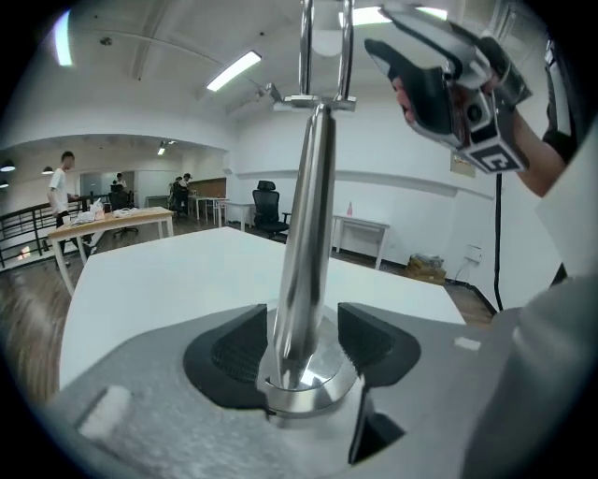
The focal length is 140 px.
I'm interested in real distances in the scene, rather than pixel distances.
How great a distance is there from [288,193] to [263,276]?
113.68 inches

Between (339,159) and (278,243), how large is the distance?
234.4 cm

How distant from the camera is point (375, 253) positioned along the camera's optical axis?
7.802ft

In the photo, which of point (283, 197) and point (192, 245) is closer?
point (192, 245)

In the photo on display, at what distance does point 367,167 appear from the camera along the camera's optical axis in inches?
81.67

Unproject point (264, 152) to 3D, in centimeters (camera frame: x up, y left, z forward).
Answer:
(195.4, 87.2, 301.9)

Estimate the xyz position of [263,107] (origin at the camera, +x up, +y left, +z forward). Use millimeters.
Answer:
(3157, 949, 2694)

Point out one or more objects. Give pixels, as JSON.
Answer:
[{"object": "thin silver pole", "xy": [308, 224]}]

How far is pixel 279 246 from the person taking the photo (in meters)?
0.508

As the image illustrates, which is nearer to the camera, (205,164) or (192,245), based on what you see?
(192,245)

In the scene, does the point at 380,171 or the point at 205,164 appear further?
the point at 205,164

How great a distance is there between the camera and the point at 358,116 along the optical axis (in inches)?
74.50

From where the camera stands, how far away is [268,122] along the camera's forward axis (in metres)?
2.779

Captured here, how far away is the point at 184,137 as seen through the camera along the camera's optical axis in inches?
90.90

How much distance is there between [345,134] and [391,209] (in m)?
1.521

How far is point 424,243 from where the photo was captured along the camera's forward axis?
185.7cm

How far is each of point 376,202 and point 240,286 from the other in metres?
2.420

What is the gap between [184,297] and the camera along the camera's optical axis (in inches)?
8.36
